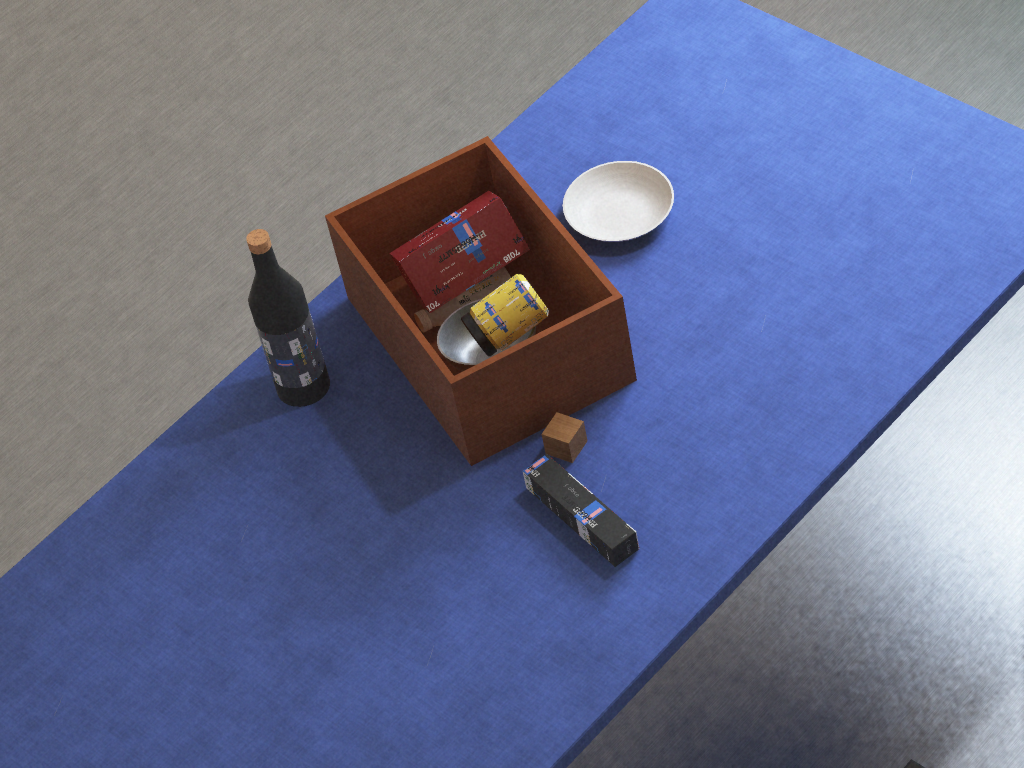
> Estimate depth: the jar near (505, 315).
3.63 meters
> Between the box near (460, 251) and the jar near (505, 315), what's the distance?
0.16 meters
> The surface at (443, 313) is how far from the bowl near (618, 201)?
0.33 meters
